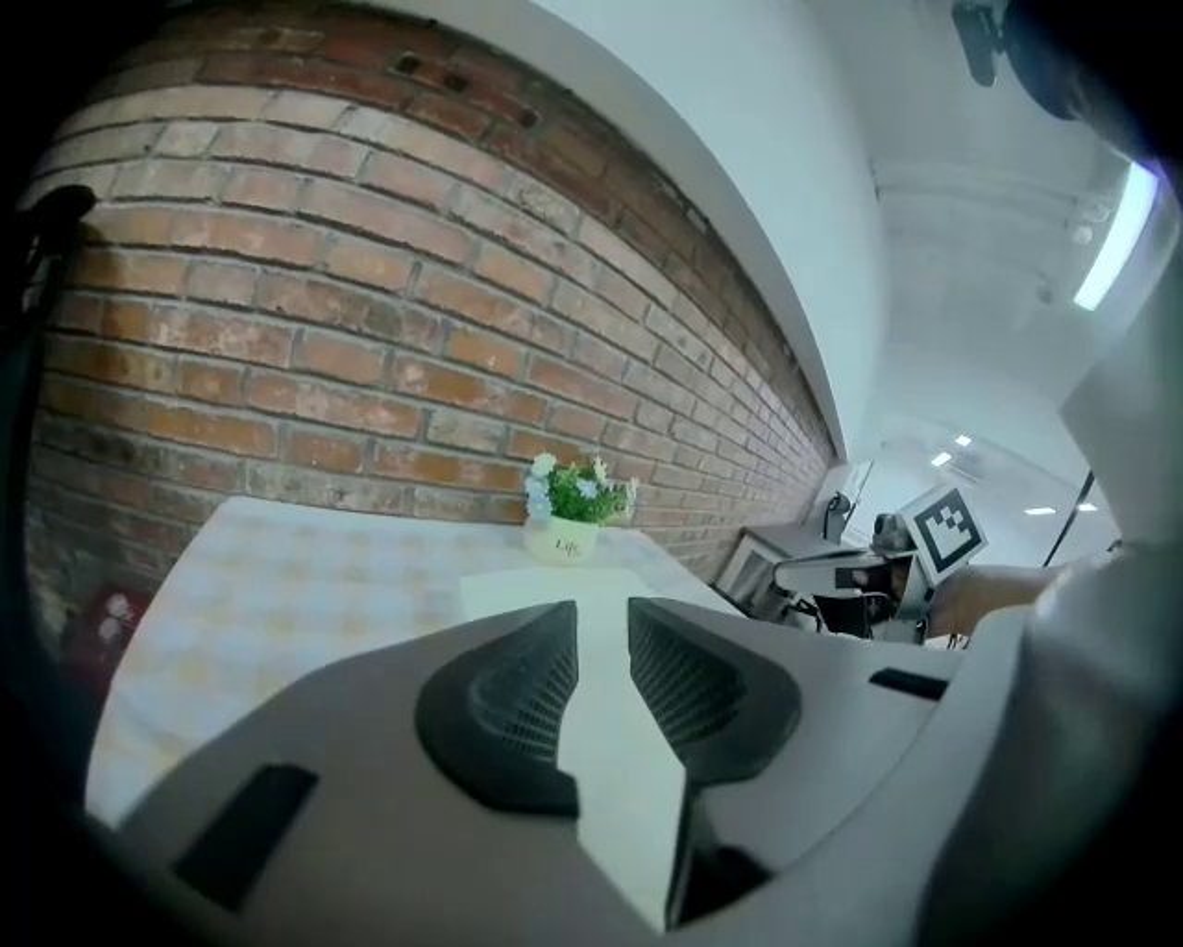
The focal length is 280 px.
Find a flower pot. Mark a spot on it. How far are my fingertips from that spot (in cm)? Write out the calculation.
Where the fingertips would meet: at (613, 596), depth ≈ 11.0 cm
Flower pot: at (557, 541), depth ≈ 42.3 cm
Ahead = object depth − fingertip depth = 42.3 − 11.0 = 31.3 cm
Right of the fingertips ≈ -6.5 cm
Down from the fingertips ≈ 5.9 cm
Straight-line distance = √(ahead² + right² + down²) = √(31.3² + (-6.5)² + 5.9²) = 32.5 cm
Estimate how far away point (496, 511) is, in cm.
45.7
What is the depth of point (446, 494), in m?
0.397
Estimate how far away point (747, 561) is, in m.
1.220
